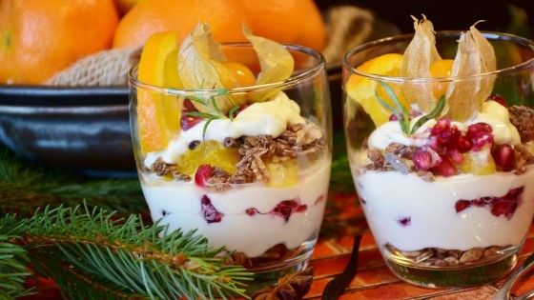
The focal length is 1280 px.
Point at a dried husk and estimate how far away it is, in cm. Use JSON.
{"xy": [466, 66], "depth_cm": 51.0}
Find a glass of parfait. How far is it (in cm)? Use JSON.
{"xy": [235, 146], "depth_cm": 50.4}
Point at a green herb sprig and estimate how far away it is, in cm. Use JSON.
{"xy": [405, 112], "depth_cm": 50.3}
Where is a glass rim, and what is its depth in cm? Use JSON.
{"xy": [240, 90], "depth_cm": 50.5}
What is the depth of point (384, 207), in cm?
52.4
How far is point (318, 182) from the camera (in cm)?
52.8
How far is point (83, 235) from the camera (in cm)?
49.5
